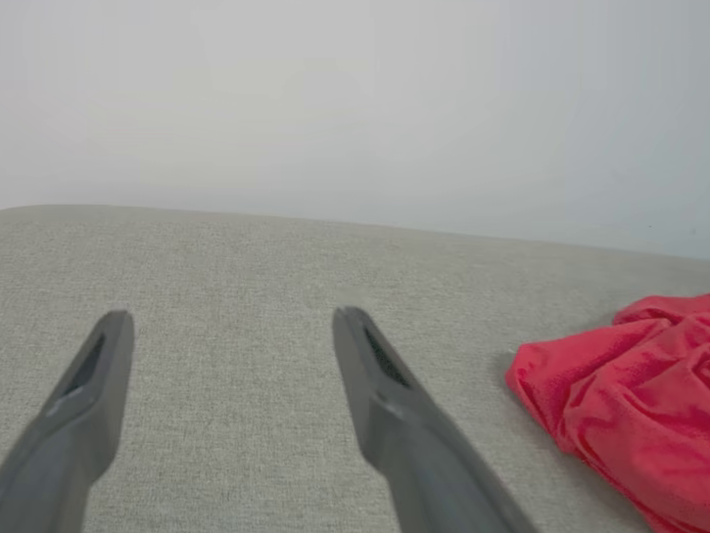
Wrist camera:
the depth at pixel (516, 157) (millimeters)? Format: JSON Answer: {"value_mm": 662}
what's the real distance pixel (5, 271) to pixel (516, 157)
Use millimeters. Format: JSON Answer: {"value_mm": 576}
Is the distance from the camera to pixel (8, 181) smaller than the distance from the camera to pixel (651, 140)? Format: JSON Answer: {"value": true}
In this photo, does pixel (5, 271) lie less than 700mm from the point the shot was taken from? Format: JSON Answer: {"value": true}
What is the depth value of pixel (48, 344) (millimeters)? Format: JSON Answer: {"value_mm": 298}
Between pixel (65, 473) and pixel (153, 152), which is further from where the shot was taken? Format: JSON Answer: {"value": "pixel (153, 152)"}
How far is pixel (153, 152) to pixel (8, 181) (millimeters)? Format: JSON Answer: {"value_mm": 193}
